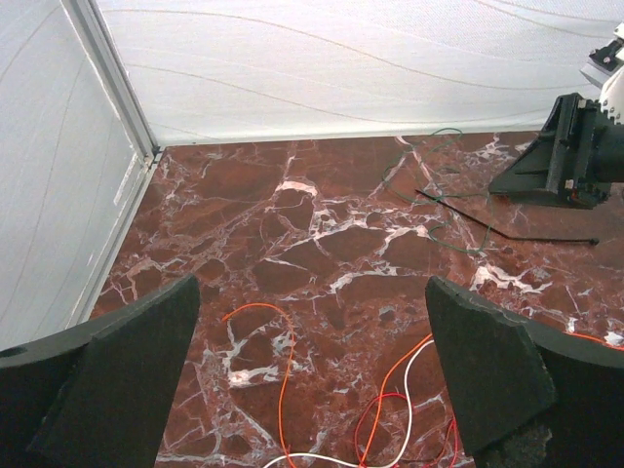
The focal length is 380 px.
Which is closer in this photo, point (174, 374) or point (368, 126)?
point (174, 374)

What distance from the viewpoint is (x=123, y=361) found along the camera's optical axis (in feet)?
0.298

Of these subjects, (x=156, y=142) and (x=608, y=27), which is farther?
(x=156, y=142)

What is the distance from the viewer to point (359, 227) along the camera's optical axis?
507 millimetres

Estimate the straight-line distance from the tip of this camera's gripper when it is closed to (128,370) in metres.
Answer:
0.070

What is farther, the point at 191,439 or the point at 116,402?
the point at 191,439

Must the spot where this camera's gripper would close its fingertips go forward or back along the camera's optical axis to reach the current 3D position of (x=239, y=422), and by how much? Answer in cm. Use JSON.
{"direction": "forward", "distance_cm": 20.5}

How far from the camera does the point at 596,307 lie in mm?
410

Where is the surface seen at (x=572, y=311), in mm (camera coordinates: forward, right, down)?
(408, 281, 82)

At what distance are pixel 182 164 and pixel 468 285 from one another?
466mm

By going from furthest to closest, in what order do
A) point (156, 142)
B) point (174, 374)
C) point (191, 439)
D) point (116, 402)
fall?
point (156, 142) > point (191, 439) > point (174, 374) > point (116, 402)

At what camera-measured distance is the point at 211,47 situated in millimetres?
563

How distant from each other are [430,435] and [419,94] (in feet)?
1.624

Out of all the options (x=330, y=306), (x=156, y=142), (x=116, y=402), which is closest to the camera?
(x=116, y=402)

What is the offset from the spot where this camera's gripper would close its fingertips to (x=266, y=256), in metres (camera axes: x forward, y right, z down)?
(0.334, -0.053, 0.009)

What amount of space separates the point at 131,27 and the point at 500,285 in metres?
0.606

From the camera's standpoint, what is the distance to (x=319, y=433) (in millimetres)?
345

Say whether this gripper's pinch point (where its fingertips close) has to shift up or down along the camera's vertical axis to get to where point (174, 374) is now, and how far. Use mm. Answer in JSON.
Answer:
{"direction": "down", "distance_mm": 27}

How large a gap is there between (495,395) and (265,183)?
512 mm

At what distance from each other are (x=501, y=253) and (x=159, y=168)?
522 millimetres

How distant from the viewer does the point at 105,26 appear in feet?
1.770

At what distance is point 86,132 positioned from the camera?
0.537 m

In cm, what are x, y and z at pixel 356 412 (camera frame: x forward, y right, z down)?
(35.5, 4.0, 16.6)

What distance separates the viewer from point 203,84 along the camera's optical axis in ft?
1.991

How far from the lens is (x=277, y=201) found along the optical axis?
0.551 metres

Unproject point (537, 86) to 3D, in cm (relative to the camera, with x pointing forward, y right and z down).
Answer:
(60.0, 35.7, -23.7)

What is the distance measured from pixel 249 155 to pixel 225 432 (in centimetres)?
41.7
